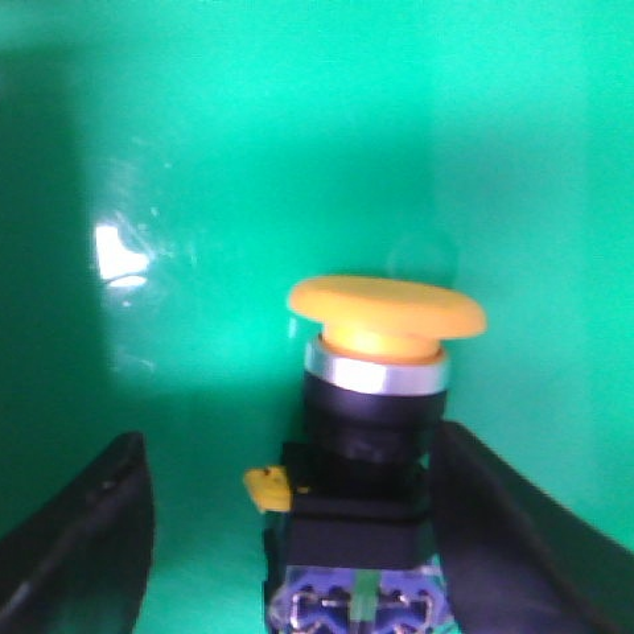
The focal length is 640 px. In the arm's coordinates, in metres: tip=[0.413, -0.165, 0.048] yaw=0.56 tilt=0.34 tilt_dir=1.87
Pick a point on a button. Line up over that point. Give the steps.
Button: pixel (381, 395)
Where the gripper would land: (295, 478)
Error right in the picture ≈ 0.015 m
Error up in the picture ≈ 0.015 m
Picture right, in the arm's axes = (cos(yaw), sin(yaw)) = (cos(0.56), sin(0.56)) = (0.847, 0.531)
Picture up, in the arm's axes = (-sin(yaw), cos(yaw)) = (-0.531, 0.847)
Move = error right · picture right + error up · picture up = 0.015 · (0.847, 0.531) + 0.015 · (-0.531, 0.847) = (0.005, 0.021) m
Target = tip + move = (0.413, -0.165) + (0.005, 0.021) = (0.418, -0.144) m
Length of the move = √(0.005² + 0.021²) = 0.022 m
Lined up before the move (within 0.02 m)? 0.022 ≥ 0.02, so no
